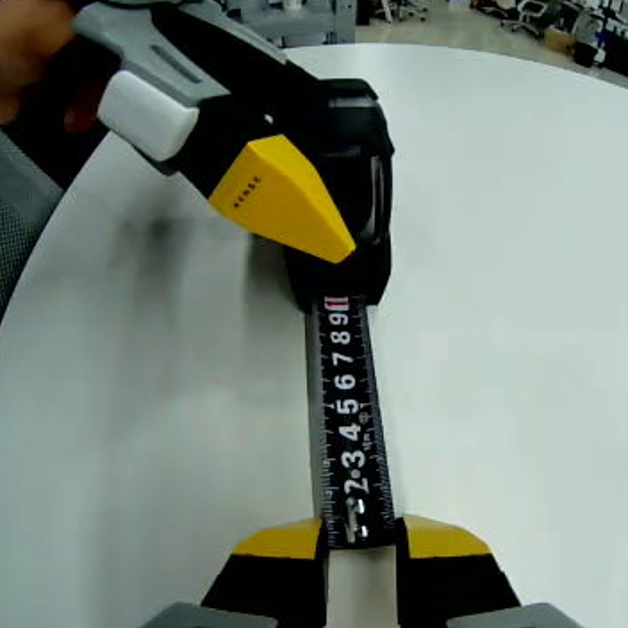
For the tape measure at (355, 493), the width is 2.3 centimeters.
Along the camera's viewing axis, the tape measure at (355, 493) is 11.7 centimeters out.
